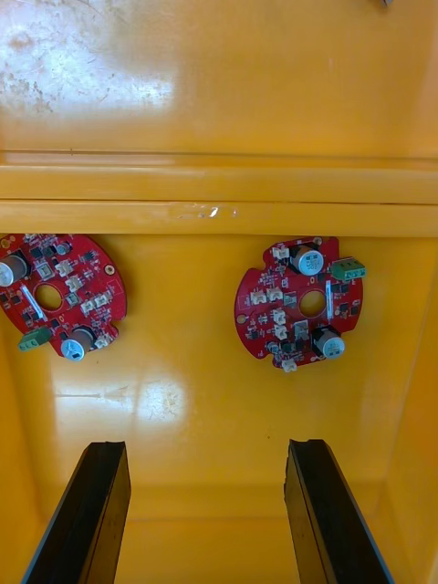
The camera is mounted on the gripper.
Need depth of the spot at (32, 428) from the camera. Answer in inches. 11.1 in
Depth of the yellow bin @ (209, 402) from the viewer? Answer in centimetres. 27.5 cm
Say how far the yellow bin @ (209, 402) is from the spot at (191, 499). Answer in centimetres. 10.4 cm
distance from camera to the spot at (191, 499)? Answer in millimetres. 310 mm
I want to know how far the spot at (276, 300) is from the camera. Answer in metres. 0.233 m
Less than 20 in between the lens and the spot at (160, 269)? Yes
